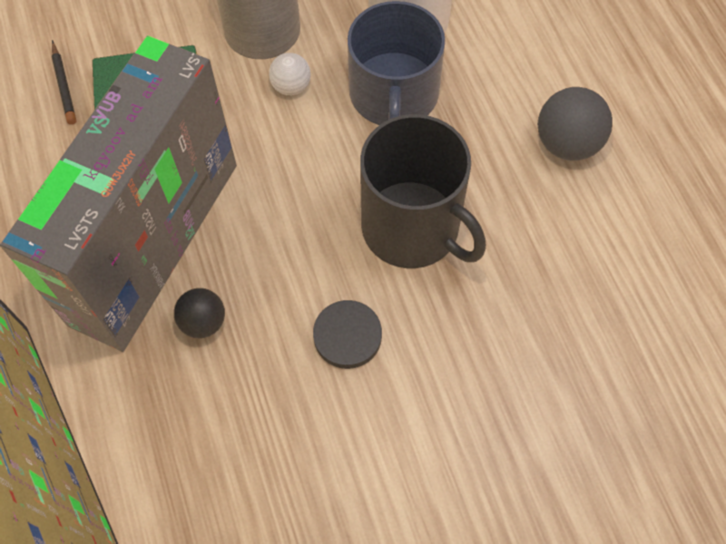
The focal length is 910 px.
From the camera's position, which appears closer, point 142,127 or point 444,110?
point 142,127

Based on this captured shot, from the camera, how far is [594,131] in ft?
2.618

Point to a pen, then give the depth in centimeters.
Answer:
[63,86], 87.8 centimeters

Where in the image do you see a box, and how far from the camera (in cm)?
(127, 195), 66.6 cm

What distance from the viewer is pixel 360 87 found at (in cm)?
83.2

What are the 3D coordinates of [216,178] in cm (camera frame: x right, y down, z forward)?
(-13.1, -8.4, 81.4)

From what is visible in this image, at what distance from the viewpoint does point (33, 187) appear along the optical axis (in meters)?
0.842

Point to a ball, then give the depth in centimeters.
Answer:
[199, 313], 74.5 centimeters

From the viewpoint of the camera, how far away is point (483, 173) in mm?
845

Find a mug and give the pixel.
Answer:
(416, 177)

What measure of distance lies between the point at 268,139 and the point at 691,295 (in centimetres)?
40.9

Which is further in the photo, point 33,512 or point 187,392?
point 187,392

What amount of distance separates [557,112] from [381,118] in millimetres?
163

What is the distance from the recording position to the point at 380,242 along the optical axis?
779mm

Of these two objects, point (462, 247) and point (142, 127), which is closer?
point (142, 127)

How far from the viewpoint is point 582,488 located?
2.375 ft

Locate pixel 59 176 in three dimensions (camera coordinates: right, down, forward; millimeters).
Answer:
(-221, -70, 662)

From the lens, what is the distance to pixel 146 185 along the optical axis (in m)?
0.689

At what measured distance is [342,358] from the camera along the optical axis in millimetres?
759

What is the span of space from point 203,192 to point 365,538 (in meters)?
0.325

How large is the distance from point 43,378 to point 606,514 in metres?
0.436
